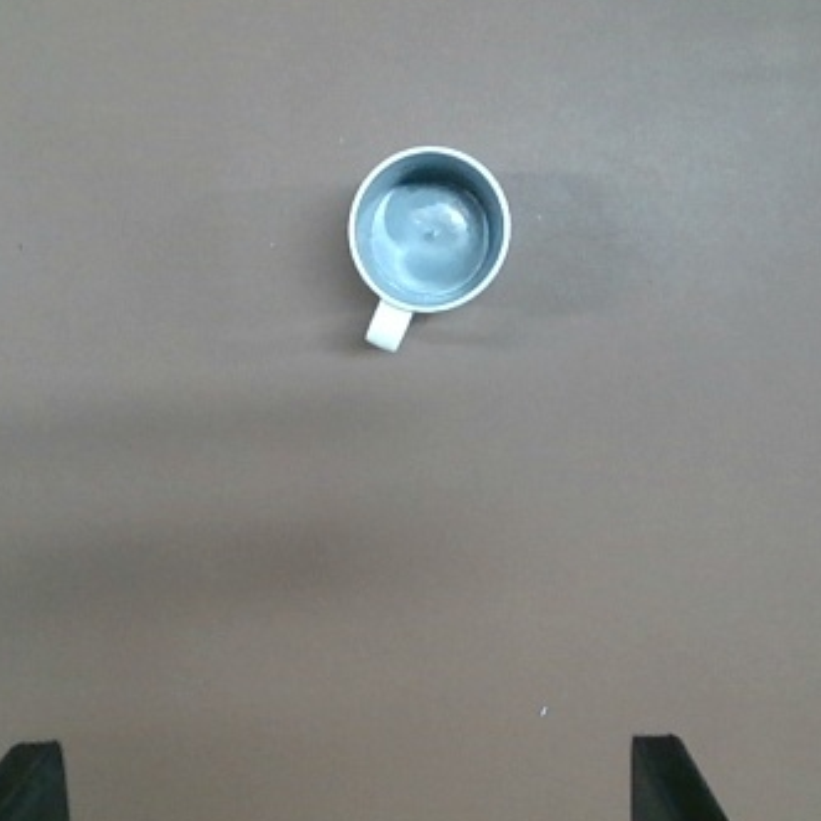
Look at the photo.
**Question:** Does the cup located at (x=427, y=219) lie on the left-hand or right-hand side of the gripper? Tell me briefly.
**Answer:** The cup located at (x=427, y=219)? right.

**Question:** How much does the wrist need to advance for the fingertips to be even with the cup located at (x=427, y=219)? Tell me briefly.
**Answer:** Approximately 41.9 cm.

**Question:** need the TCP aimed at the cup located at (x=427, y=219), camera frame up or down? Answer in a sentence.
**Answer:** Nudge it up.

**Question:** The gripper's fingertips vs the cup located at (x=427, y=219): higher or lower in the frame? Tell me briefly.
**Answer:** In the frame, the gripper's fingertips appear lower than the cup located at (x=427, y=219).

